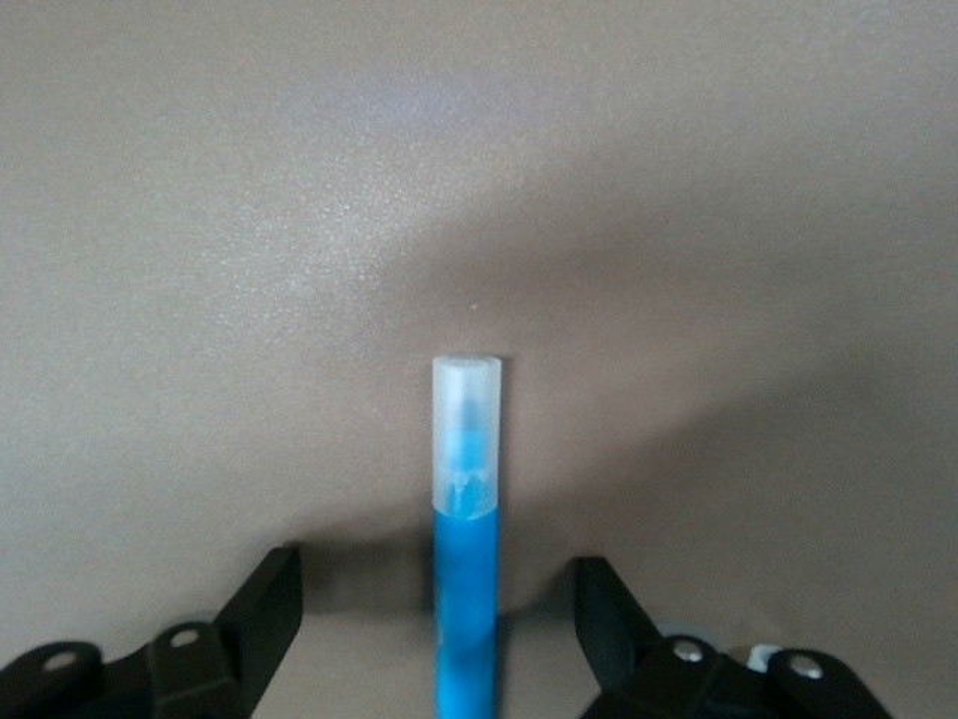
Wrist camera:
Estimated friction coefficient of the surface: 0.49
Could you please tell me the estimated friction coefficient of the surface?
The estimated friction coefficient of the surface is 0.49.
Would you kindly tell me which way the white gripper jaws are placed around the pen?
The gripper jaws are actually black, and there is one on either side of the pen.
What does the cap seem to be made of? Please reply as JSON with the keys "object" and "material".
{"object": "cap", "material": "plastic"}
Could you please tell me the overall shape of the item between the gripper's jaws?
Long, straight and cylindrical
